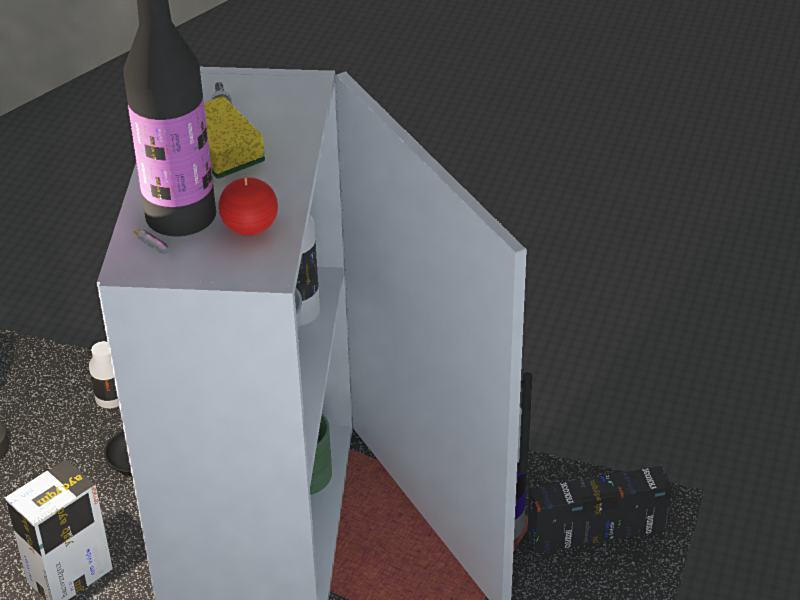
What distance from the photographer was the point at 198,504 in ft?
6.28

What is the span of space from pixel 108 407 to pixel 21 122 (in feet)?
7.37

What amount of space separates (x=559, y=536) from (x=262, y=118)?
695 millimetres

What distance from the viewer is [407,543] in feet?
7.30

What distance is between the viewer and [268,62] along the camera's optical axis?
4.69 m

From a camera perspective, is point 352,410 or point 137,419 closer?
point 137,419

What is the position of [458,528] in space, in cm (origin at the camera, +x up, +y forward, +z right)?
(-29.5, 215.5, 7.6)

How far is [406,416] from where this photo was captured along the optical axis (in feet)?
7.14

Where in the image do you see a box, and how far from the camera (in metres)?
(598, 509), 2.176 metres

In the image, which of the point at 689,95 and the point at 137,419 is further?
the point at 689,95

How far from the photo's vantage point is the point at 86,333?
3.86 meters

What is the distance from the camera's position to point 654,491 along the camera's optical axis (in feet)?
7.14

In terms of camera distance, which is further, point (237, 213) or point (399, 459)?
point (399, 459)

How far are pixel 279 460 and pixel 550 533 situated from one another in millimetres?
487

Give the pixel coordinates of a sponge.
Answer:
(231,139)

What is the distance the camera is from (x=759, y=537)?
11.059ft

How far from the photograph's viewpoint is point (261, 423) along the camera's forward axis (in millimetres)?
1817

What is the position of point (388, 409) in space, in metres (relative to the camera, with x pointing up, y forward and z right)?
(-0.146, 2.227, -0.015)

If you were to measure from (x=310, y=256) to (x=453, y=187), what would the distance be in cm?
28.3
